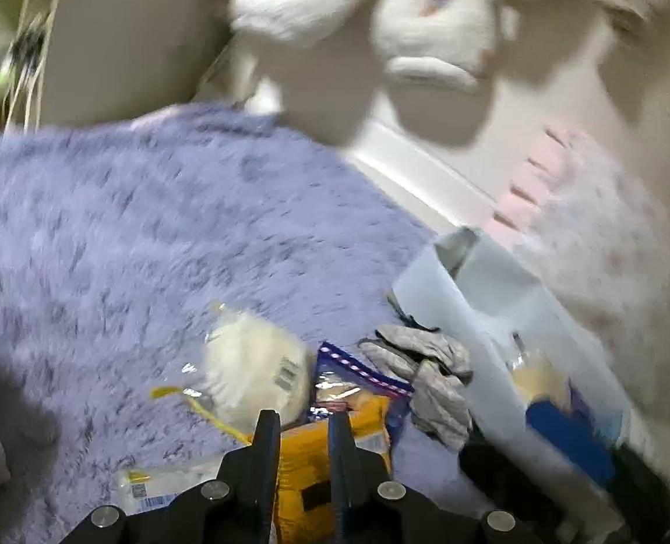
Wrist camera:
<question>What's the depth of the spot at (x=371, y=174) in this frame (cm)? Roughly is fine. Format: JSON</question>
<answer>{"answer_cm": 58}</answer>
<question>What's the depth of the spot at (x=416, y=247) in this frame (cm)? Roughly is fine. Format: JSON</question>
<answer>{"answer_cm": 47}</answer>
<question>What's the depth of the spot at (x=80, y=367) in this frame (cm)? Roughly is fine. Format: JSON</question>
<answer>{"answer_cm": 18}</answer>
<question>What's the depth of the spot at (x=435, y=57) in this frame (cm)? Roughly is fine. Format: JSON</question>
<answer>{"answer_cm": 40}</answer>
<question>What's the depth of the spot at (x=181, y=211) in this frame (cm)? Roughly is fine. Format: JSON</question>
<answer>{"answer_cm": 33}</answer>
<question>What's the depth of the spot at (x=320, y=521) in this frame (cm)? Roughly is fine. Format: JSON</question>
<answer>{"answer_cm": 16}</answer>
